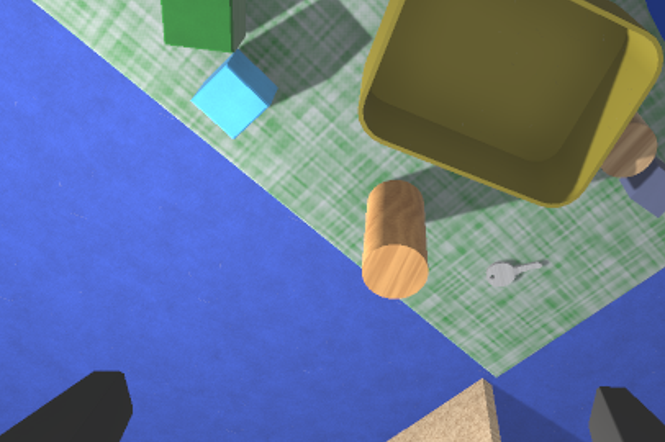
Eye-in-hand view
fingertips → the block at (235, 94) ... 31.6 cm
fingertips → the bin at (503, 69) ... 34.2 cm
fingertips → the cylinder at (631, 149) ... 35.2 cm
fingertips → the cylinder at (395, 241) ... 27.5 cm
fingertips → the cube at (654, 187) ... 37.5 cm
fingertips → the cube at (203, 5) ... 31.2 cm
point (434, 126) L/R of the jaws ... Right
